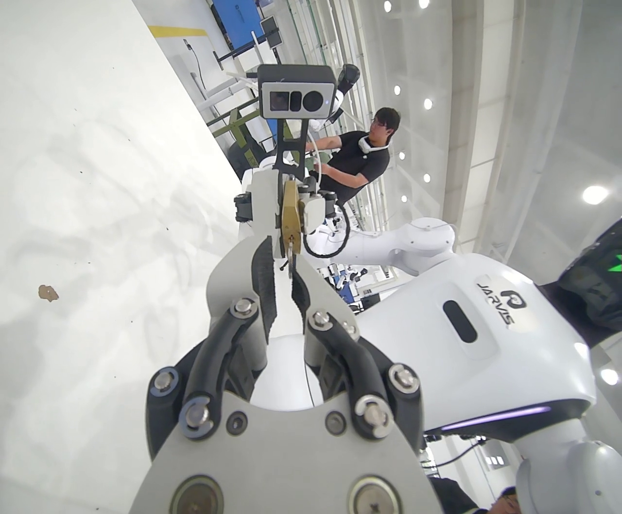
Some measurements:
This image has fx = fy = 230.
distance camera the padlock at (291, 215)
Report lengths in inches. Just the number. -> 5.3
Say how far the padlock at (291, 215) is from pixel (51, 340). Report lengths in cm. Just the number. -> 19.1
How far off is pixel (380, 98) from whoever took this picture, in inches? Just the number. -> 189.4
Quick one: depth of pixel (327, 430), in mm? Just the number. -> 56
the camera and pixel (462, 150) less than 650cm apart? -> yes
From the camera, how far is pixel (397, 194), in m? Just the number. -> 5.370
